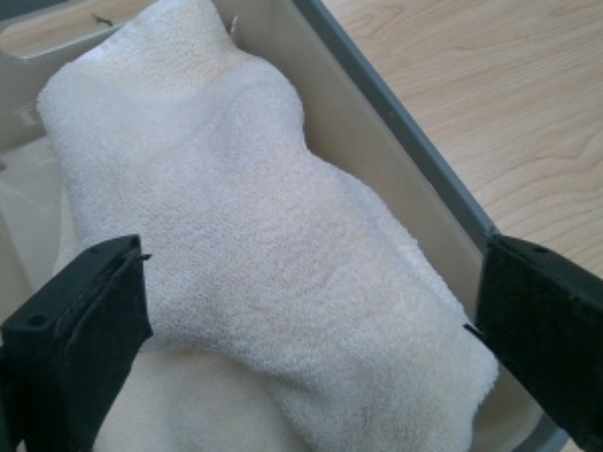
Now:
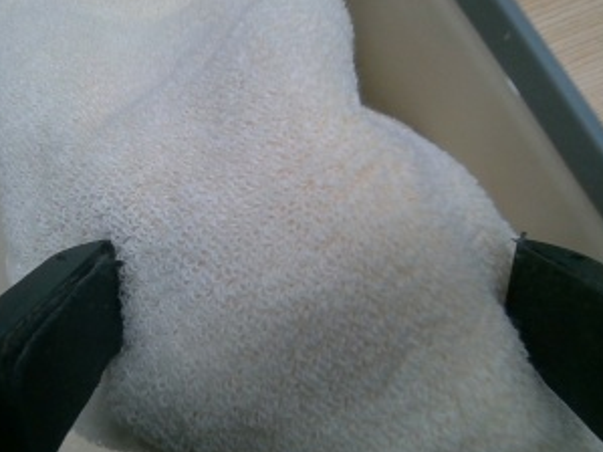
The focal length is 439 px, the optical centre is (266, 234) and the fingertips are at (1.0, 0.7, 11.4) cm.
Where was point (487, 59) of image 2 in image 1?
[384, 128]
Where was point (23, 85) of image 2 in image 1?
[94, 134]
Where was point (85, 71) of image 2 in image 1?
[136, 127]
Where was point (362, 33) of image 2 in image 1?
[308, 110]
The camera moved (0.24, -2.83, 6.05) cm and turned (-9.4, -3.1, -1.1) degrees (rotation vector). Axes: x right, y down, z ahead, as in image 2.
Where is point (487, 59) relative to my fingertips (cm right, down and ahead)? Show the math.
Match in image 1: (384, 128)
Lens distortion: small
With the camera's turn undone = (384, 128) rotated by (9.4, 3.1, 1.1) degrees = (420, 48)
Parallax in x = 420 - 487 = -67 px
Pixels from centre = 420 - 266 = 154 px
Depth = (focal length · move right - pixels from centre · move ahead) / parallax = (439 · 0.24 - 154 · 6.05) / (-67) = (105.36 - 931.7) / (-67) = -826.34 / (-67) = 12.3 cm
Right of the camera = (x - centre x) · depth / focal length = (487 - 266) · 12.3 / 439 = 6.2 cm
Down from the camera = (y - centre y) · depth / focal length = (59 - 234) · 12.3 / 439 = -4.9 cm
Offset = (right, down, depth) - fingertips = (6.2, -4.9, 12.3) - (1.0, 0.7, 11.4) = (5.2, -5.6, 0.9) cm
If I closed now, would that point be between the fingertips? no
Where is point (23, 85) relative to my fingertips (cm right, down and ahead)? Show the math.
Match in image 1: (94, 134)
Lens distortion: small
With the camera's turn undone = (94, 134) rotated by (9.4, 3.1, 1.1) degrees = (115, 54)
Parallax in x = 115 - 23 = 92 px
Pixels from centre = 115 - 266 = -151 px
Depth = (focal length · move right - pixels from centre · move ahead) / parallax = (439 · 0.24 - (-151) · 6.05) / 92 = (105.36 - (-913.55)) / 92 = 1018.91 / 92 = 11.1 cm
Right of the camera = (x - centre x) · depth / focal length = (23 - 266) · 11.1 / 439 = -6.1 cm
Down from the camera = (y - centre y) · depth / focal length = (85 - 234) · 11.1 / 439 = -3.8 cm
Offset = (right, down, depth) - fingertips = (-6.1, -3.8, 11.1) - (1.0, 0.7, 11.4) = (-7.1, -4.5, -0.3) cm
If I closed now, would that point be between the fingertips? no
